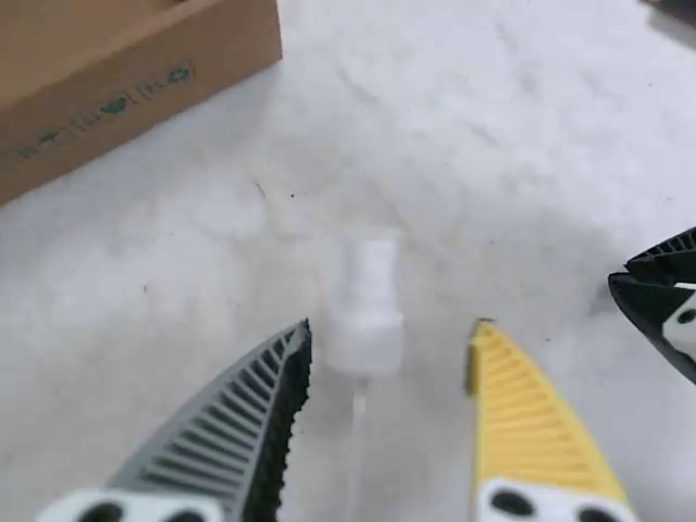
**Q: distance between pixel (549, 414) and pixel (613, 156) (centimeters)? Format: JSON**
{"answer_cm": 14.7}

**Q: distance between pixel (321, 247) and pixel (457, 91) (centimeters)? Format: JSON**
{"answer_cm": 8.6}

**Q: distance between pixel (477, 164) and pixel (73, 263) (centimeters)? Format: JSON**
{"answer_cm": 16.6}

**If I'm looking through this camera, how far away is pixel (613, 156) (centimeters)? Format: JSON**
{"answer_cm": 20.3}

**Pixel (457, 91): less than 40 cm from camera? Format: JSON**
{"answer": true}

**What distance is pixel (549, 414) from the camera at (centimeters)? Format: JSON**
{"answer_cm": 9.6}

